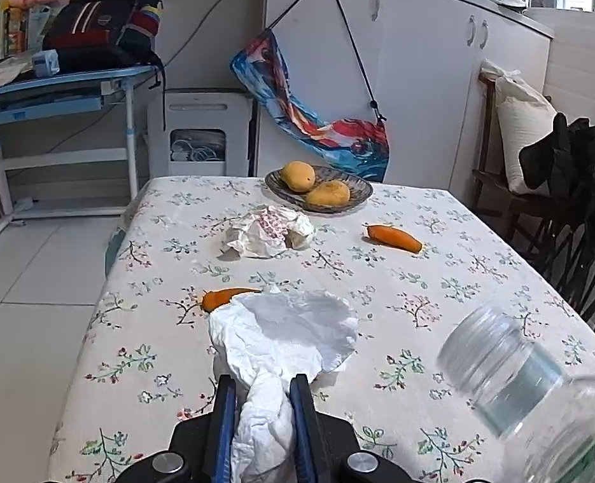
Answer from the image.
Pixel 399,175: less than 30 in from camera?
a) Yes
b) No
b)
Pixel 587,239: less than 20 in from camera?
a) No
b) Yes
a)
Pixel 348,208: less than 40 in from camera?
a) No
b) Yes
b)
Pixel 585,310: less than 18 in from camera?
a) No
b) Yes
a)
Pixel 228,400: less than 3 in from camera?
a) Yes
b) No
b)
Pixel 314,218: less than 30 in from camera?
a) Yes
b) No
a)
